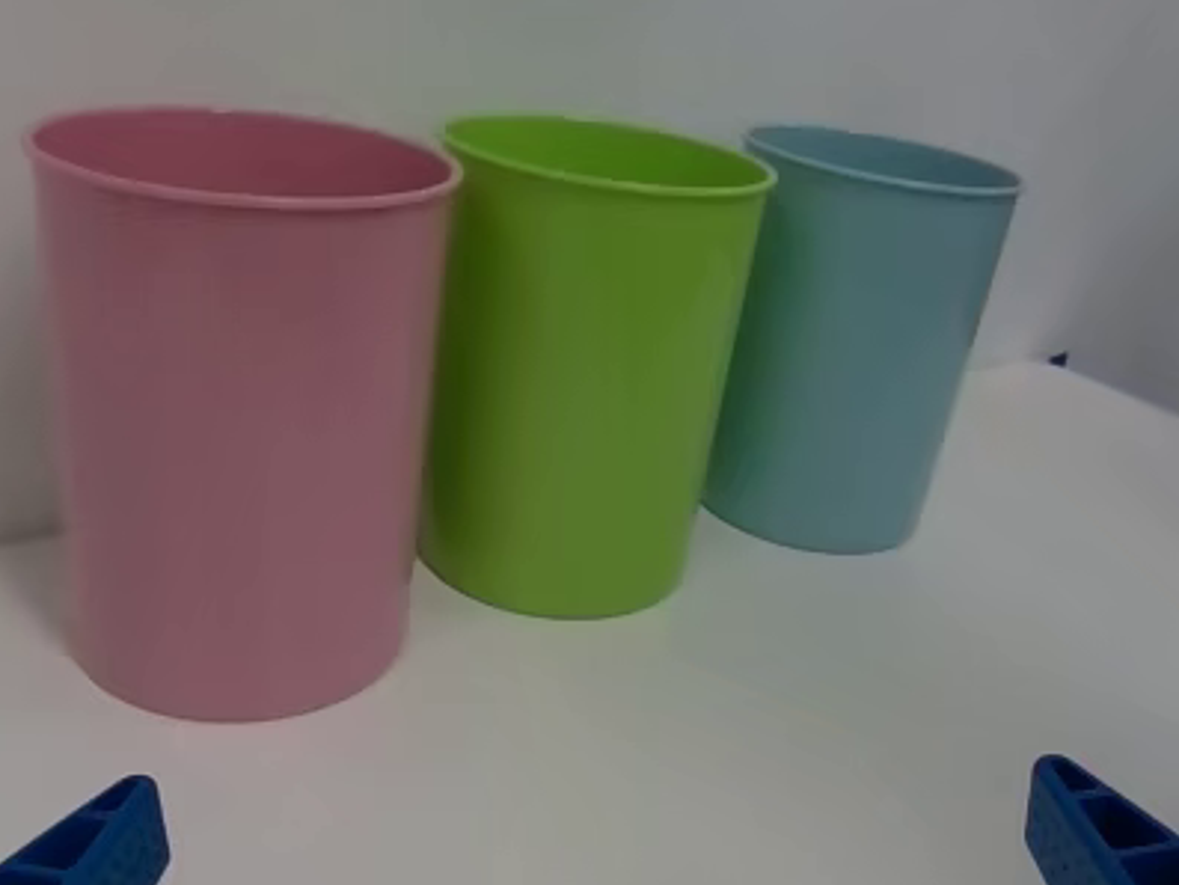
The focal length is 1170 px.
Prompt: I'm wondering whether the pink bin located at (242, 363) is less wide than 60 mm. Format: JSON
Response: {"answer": false}

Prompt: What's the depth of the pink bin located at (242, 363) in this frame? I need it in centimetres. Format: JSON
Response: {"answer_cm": 40.4}

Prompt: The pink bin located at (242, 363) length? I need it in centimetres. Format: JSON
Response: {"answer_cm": 26.0}

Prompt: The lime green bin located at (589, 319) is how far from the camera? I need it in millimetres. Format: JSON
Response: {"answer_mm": 504}

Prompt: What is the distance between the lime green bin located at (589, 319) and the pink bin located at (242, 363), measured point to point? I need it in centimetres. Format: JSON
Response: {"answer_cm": 15.8}

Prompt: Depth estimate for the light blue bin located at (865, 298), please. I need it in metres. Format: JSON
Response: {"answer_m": 0.599}

